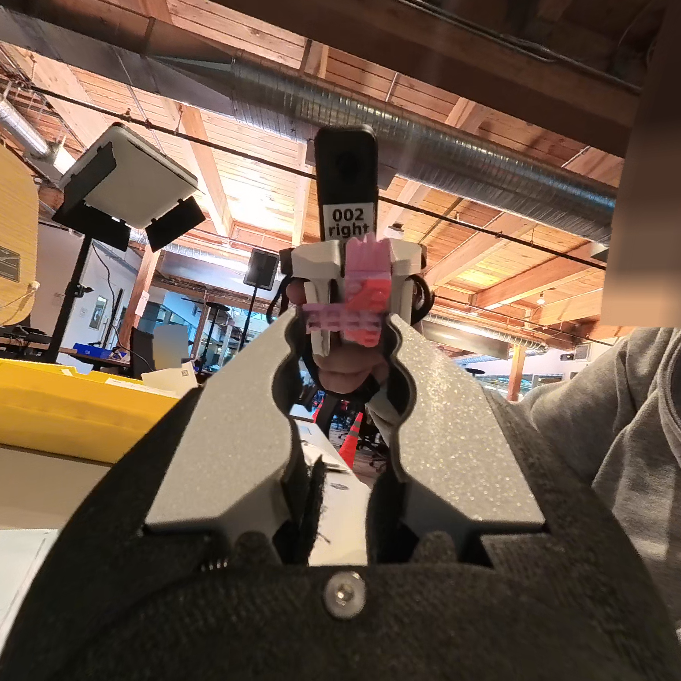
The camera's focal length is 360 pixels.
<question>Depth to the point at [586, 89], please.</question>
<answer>~2.25 m</answer>
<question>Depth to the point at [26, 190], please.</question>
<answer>~0.51 m</answer>
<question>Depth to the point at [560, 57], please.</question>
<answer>~2.15 m</answer>
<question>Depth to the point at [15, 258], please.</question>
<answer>~0.48 m</answer>
